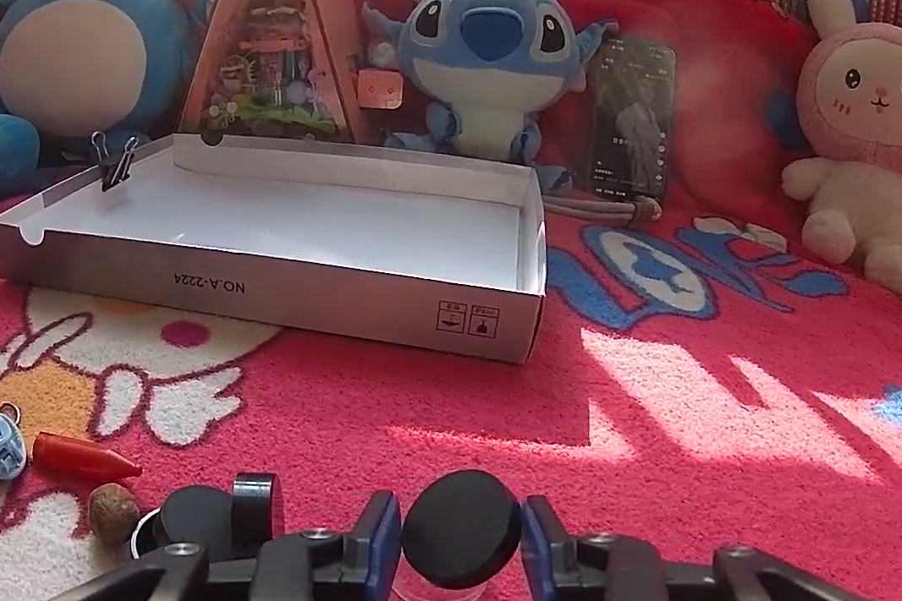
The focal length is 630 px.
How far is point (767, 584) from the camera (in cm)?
7.9
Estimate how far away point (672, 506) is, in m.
0.21
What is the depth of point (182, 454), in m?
0.21
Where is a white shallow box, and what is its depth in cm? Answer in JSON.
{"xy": [416, 249], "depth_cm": 37.6}
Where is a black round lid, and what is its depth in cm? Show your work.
Location: (464, 527)
Edge pixels: (419, 572), (505, 486)
Size in the image = √((505 − 419)² + (572 − 486)²) = 122 px
Physical size ≈ 2.8 cm
Distance from the camera = focal length × physical size / size in the image = 630 × 2.8 / 122 = 14.5 cm
